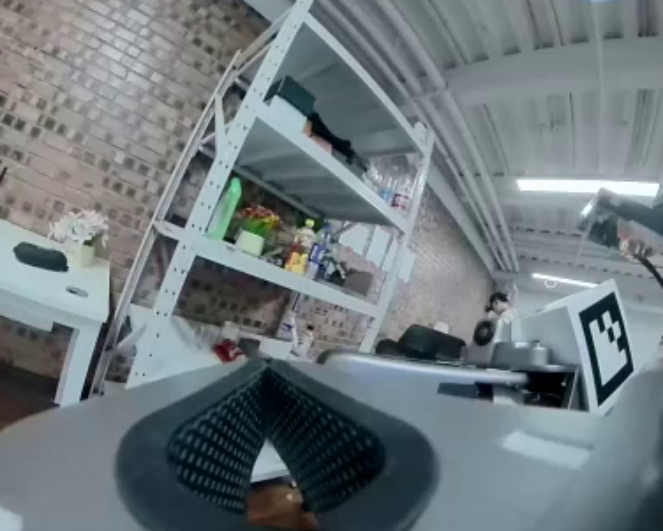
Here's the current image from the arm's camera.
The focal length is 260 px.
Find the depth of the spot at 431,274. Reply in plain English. Estimated at 3.067 m.
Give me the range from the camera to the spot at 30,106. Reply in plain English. Roughly 0.502 m.
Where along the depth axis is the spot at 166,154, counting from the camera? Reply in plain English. Roughly 0.972 m from the viewpoint.
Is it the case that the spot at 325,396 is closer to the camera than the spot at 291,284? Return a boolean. true
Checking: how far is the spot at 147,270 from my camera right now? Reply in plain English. I'd say 1.025 m.
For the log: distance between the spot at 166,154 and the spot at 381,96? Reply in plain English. That's roughly 0.980 m.
